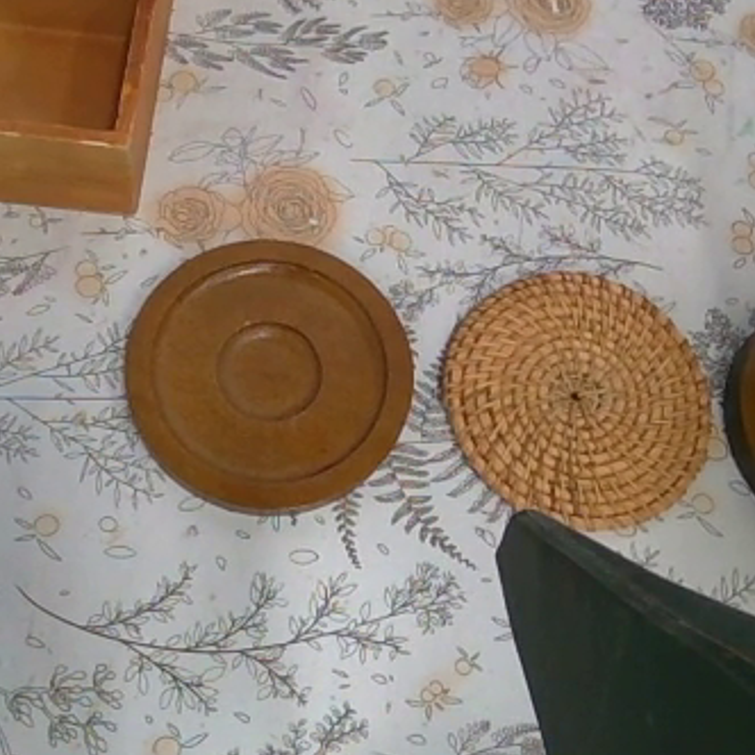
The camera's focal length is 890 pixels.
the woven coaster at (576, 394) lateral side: right
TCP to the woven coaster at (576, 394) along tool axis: 5.8 inches
